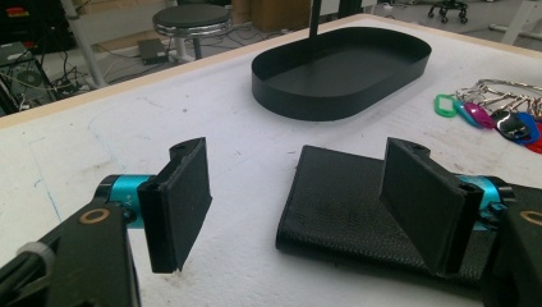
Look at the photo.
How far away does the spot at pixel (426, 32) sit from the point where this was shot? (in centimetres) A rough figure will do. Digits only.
56

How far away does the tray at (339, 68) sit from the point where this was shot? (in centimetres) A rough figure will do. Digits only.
41

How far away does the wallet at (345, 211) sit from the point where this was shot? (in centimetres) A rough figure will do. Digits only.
19

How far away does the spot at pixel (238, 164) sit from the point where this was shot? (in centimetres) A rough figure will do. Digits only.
25

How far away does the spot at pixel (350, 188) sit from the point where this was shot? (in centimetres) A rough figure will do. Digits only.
20

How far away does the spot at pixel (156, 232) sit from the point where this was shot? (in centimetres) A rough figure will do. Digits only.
8

